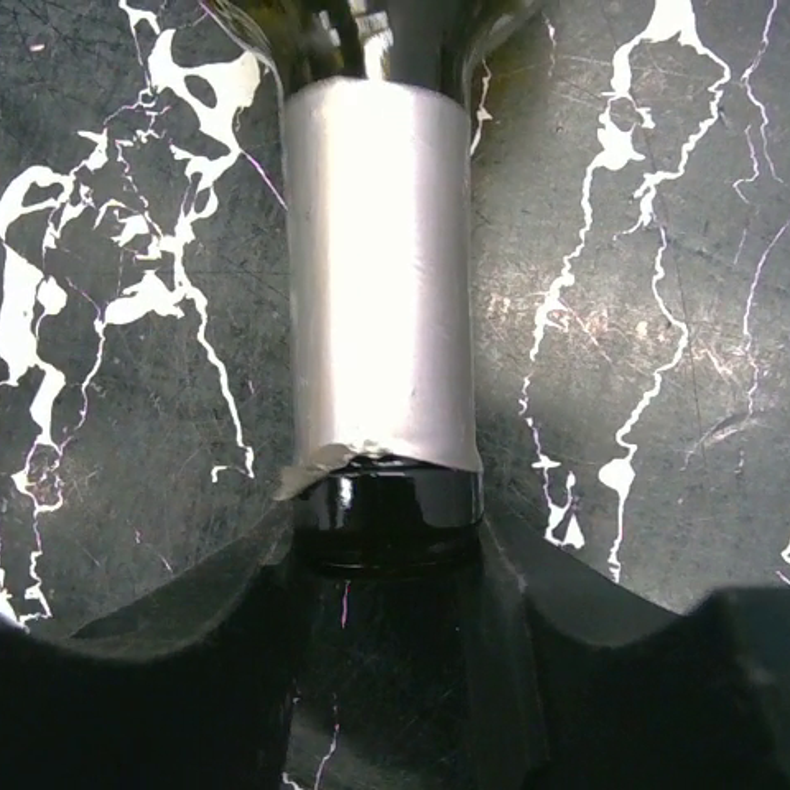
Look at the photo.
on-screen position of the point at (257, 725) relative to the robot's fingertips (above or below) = below
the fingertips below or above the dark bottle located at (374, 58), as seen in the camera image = below
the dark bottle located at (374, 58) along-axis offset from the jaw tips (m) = 0.025
